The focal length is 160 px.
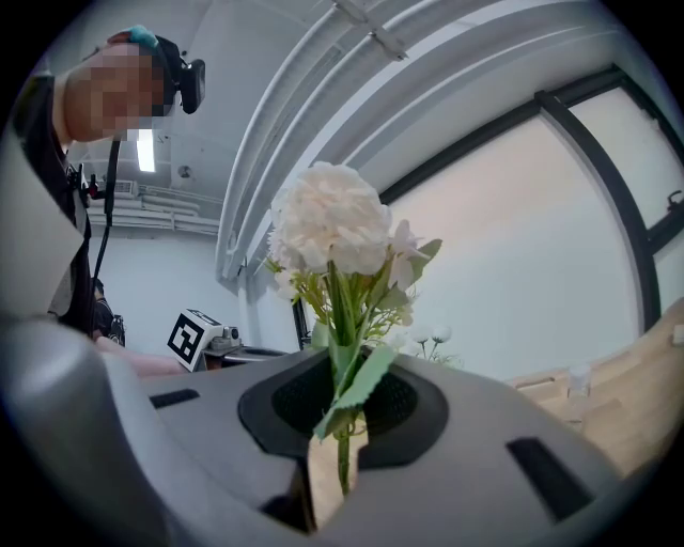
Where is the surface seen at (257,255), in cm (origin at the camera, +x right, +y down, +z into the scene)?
(-111.4, -18.9, 189.2)

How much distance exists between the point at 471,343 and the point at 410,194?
2.996ft

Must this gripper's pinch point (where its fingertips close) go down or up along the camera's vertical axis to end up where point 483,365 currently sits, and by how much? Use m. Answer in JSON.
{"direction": "down", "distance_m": 0.431}

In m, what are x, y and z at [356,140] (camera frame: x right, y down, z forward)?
(0.065, -0.751, 0.782)

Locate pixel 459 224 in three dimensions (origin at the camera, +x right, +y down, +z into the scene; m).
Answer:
(0.591, -0.238, 0.721)

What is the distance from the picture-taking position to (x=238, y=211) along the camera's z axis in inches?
92.46

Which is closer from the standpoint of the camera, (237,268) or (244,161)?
(244,161)

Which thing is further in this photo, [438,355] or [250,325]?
[250,325]

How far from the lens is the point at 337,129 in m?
0.713

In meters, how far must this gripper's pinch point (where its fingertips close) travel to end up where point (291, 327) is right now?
1.851

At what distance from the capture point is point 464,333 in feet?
2.267

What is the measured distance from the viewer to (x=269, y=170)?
0.842m

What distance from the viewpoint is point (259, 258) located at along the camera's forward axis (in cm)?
185.3

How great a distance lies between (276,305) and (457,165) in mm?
2011

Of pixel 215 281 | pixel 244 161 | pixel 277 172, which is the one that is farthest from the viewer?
pixel 215 281

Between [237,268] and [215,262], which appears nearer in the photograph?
[215,262]

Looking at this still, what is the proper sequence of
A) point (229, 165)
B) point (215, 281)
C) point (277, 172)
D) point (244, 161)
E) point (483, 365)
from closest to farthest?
point (483, 365)
point (244, 161)
point (277, 172)
point (229, 165)
point (215, 281)

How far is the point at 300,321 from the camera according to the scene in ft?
5.786

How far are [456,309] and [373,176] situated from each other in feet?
2.776

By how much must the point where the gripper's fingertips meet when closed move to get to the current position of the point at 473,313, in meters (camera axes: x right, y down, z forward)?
(0.646, 0.160, 0.557)

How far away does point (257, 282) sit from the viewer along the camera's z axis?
86.68 inches

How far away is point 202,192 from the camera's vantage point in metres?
1.819

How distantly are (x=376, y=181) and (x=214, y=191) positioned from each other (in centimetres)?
246.6

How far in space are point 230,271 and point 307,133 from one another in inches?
86.04

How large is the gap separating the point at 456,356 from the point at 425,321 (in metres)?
0.262

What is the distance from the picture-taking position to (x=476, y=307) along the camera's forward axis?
65.7 cm

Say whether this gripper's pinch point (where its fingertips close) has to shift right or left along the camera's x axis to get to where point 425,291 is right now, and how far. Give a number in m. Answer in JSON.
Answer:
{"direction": "right", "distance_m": 0.466}
